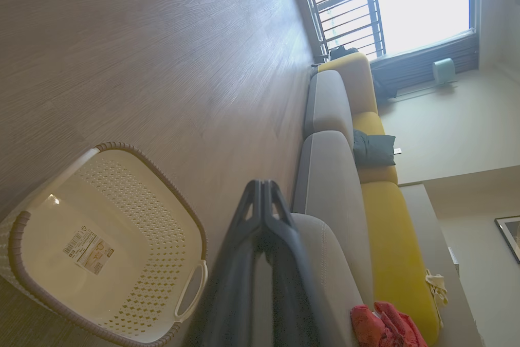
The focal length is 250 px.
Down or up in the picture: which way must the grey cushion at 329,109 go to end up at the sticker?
down

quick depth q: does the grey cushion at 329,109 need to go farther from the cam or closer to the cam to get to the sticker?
closer

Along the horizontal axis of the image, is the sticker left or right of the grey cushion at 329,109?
left

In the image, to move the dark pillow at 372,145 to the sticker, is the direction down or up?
down

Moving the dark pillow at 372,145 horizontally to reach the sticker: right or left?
left

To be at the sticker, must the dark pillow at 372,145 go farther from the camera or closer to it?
closer

